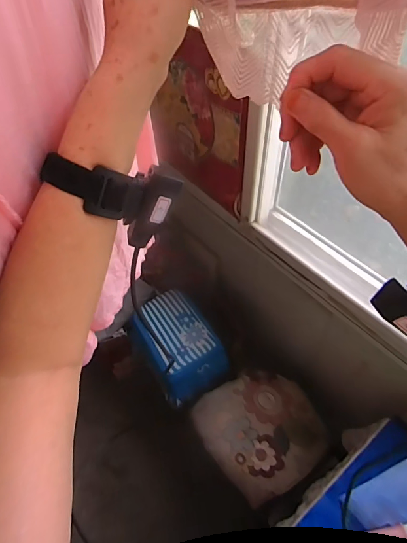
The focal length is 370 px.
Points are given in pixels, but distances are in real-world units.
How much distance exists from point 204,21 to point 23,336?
28.2 centimetres

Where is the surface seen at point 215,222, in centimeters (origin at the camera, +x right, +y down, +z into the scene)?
(4.5, -17.9, 134.9)

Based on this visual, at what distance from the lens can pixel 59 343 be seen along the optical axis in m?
0.287

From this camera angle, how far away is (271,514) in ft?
3.830

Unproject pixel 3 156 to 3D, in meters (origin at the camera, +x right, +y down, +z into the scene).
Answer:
(-0.130, -0.075, 0.237)

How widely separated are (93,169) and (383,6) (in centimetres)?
22.0

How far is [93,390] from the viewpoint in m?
1.507

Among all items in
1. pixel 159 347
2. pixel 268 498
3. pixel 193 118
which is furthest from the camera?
pixel 159 347

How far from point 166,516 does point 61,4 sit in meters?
1.636

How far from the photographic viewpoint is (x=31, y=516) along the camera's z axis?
0.745ft

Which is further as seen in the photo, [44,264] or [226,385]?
[226,385]

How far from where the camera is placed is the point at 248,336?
1398 millimetres

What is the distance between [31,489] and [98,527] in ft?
4.700

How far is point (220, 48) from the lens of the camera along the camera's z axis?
0.987 ft

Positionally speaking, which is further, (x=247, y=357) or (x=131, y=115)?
(x=247, y=357)

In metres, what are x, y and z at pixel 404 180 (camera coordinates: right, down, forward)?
(0.133, -0.060, 0.242)

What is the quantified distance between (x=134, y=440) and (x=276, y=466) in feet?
2.227

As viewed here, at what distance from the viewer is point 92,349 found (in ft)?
1.542

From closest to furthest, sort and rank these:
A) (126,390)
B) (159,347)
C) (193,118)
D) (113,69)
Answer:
(113,69), (193,118), (159,347), (126,390)

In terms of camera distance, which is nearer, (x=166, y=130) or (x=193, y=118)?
(x=193, y=118)

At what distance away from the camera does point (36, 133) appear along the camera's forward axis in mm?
263

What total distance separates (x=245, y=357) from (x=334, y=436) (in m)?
0.407

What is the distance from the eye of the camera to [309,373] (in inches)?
47.72
